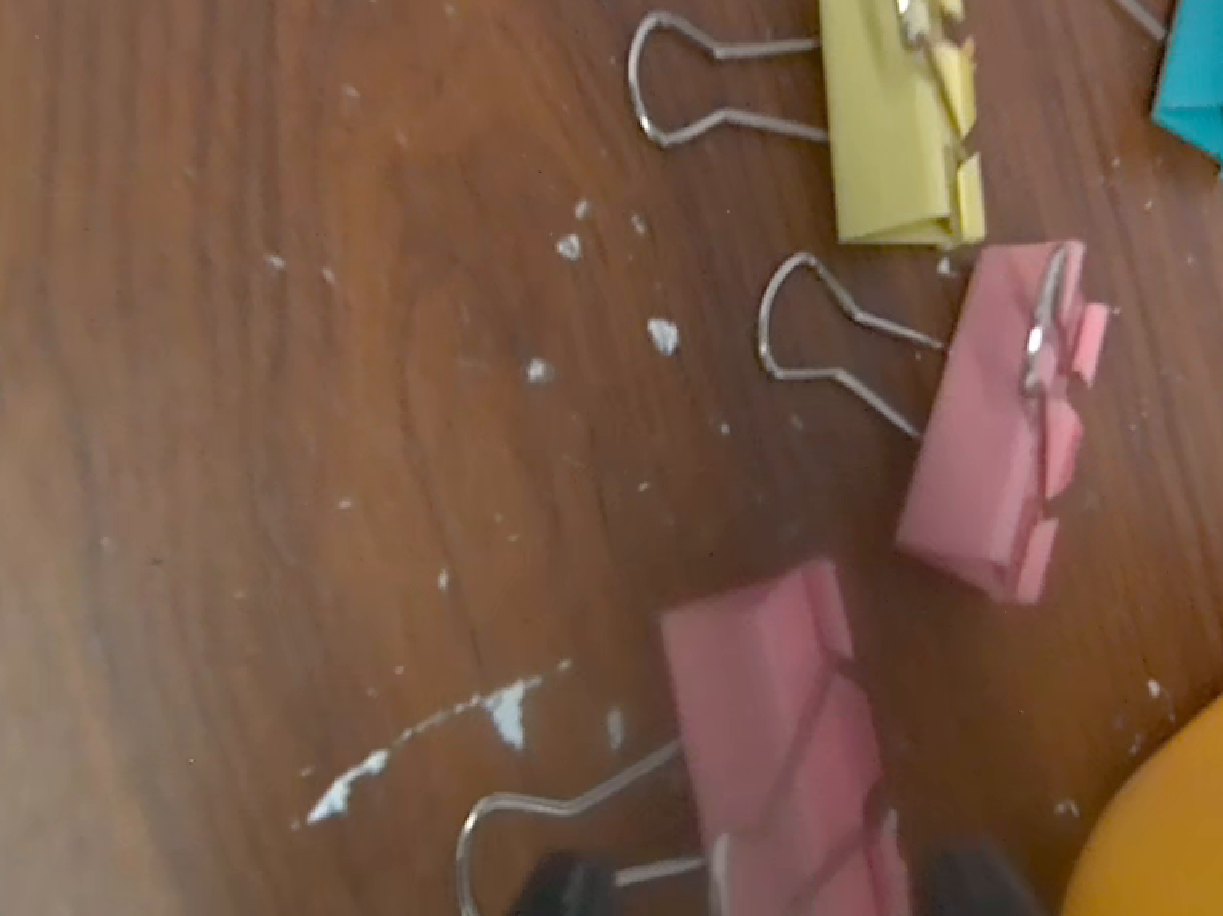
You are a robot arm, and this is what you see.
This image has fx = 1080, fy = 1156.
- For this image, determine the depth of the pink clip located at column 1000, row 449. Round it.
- about 18 centimetres
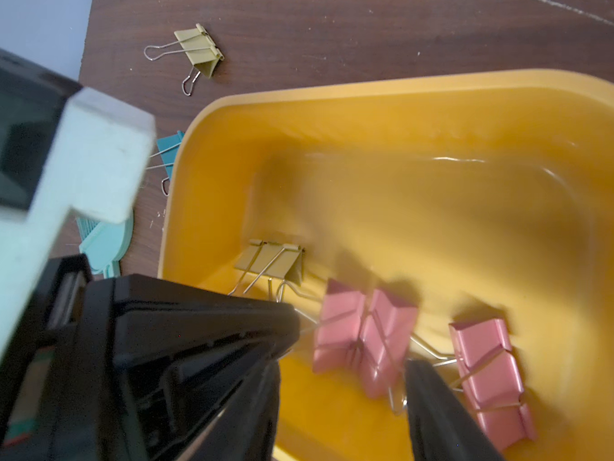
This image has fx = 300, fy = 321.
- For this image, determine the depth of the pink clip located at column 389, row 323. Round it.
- about 17 centimetres
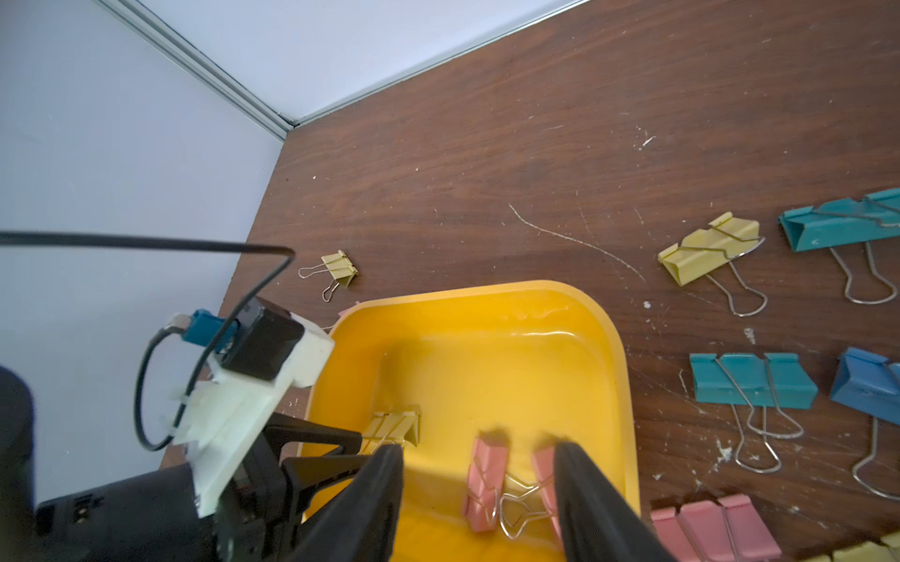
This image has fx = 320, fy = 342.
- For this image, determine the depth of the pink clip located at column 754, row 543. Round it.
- about 15 centimetres
